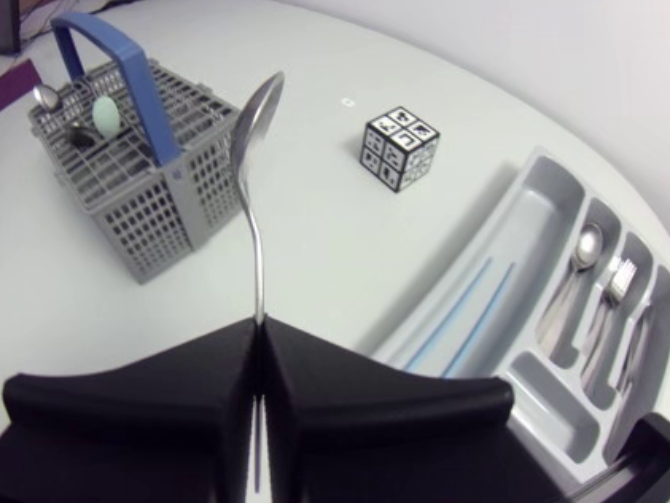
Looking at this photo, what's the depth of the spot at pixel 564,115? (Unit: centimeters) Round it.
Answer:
Depth: 53 cm.
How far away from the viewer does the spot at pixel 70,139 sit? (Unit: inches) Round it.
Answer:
I'd estimate 9 in.
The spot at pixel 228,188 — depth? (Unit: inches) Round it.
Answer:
About 12 in.
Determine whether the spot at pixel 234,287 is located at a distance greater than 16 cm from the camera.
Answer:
Yes.
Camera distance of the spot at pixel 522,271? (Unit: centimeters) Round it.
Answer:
Maybe 35 cm.
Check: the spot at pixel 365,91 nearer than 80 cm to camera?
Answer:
Yes.
